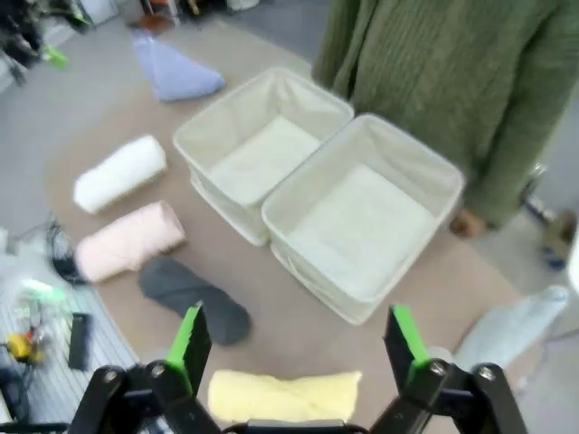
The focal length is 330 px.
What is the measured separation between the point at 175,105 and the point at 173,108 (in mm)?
14

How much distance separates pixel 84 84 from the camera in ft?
7.392

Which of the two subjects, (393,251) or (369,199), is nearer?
(393,251)

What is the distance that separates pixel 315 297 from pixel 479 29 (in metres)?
0.525

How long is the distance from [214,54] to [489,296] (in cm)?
247.4

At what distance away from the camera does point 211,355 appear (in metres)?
0.526

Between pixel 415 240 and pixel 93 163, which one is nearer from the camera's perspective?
pixel 415 240

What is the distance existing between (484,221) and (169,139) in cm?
72.3

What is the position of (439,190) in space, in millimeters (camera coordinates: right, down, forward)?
(269, -62, 550)

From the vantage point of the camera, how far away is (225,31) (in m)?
2.461

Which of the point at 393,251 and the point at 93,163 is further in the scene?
the point at 93,163

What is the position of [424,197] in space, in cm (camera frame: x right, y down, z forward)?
(26.0, -5.3, 59.9)

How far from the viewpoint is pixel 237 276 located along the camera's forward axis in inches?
23.14

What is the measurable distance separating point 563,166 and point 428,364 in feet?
8.259

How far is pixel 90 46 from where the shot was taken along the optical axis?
101.26 inches

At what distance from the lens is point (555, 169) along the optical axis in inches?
66.83

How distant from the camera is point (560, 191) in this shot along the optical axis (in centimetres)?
161.7

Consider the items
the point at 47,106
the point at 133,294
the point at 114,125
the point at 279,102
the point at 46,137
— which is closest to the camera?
the point at 133,294

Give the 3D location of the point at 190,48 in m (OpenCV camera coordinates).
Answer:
(-0.826, -1.457, 2.352)

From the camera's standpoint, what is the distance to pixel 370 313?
0.502 meters

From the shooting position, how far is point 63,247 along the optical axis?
765mm

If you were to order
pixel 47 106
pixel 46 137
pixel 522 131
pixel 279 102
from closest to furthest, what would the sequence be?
pixel 522 131 → pixel 279 102 → pixel 46 137 → pixel 47 106

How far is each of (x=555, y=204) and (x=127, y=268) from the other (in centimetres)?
223.7
